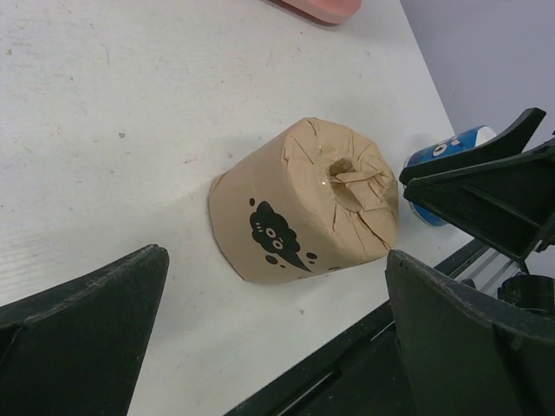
depth of pixel <273, 374>: 30.6 centimetres
sensor-to-pixel <192, 282> distance: 28.7 centimetres
camera depth of pixel <181, 229>: 29.4 centimetres
pixel <119, 139> observed depth: 28.5 centimetres
pixel <349, 315> distance from viewpoint: 37.6 centimetres
est. distance pixel <349, 315> to pixel <263, 97>: 24.0 centimetres
depth to pixel <263, 97>: 39.0 centimetres
pixel <181, 229> to pixel <273, 374> dist: 14.1 centimetres
